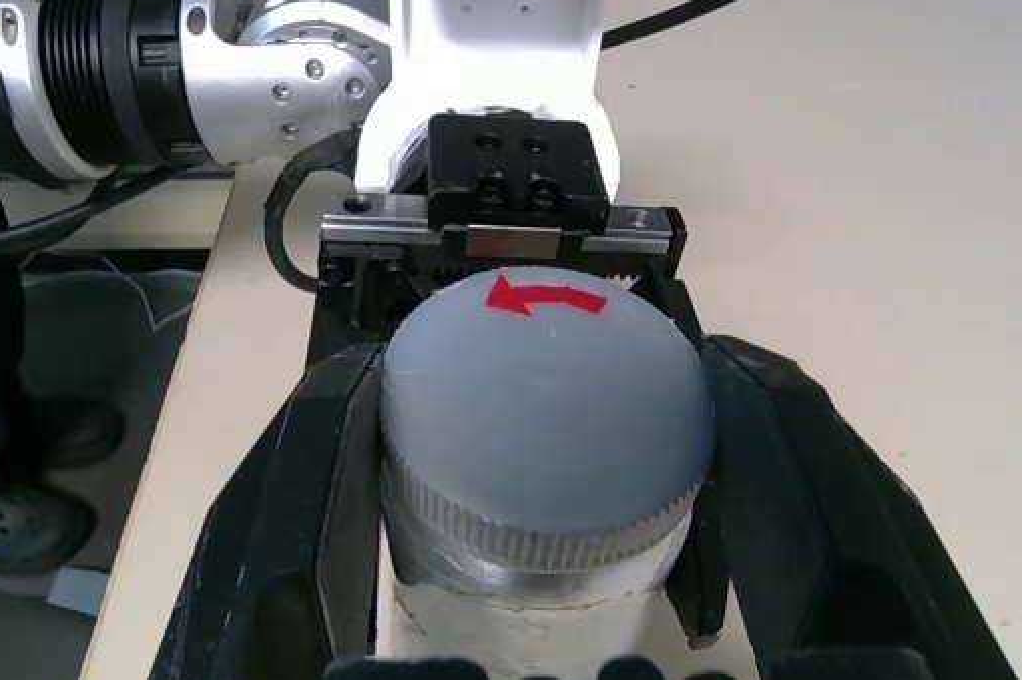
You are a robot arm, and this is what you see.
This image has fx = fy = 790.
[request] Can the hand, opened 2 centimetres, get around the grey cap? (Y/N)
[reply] N
